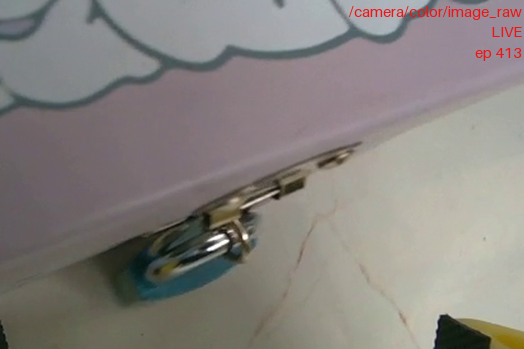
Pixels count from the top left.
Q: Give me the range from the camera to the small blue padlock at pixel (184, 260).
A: 4.1 in
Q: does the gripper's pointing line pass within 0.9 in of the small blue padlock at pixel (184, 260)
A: yes
